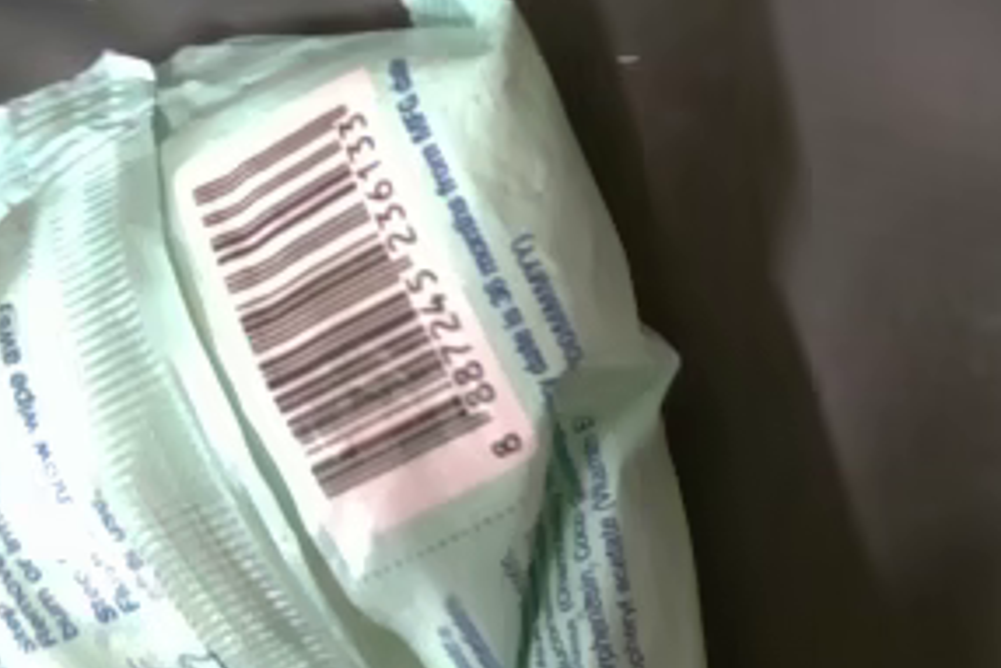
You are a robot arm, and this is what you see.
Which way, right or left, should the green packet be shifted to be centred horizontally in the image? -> right
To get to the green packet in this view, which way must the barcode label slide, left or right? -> left
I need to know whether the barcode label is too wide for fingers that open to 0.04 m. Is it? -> No
